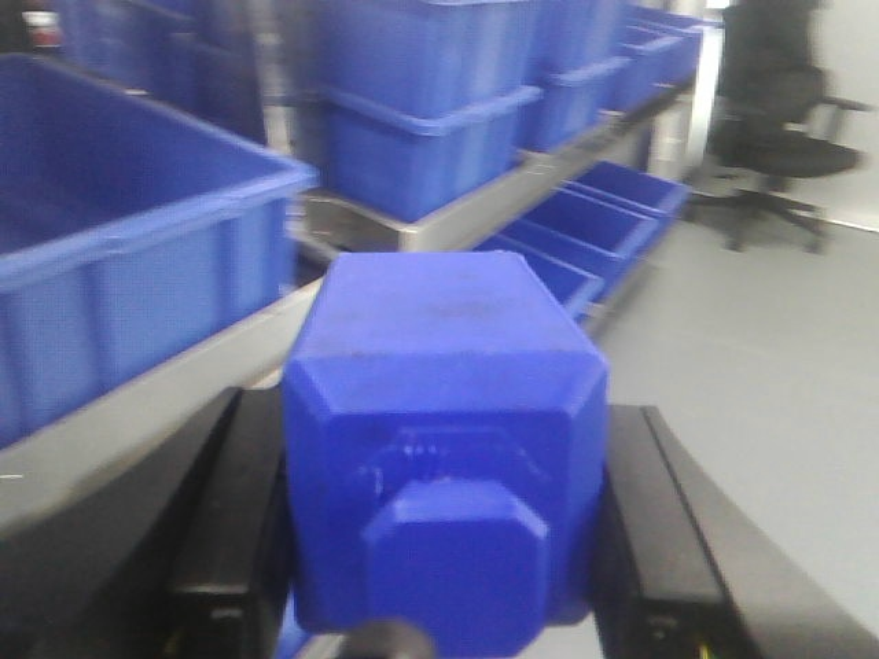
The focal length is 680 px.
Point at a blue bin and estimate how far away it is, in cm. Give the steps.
Position in the image: (444, 385)
Edges: (287, 455), (602, 455)
Span in pixels = 602 − 287 = 315 px
True span ≈ 4.1 cm
Distance from the camera = focal length × true span ÷ span in pixels = 680 × 4.1 ÷ 315 = 8.9 cm
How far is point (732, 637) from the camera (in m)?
0.067
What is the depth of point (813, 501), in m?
1.727
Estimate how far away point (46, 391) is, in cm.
53.2
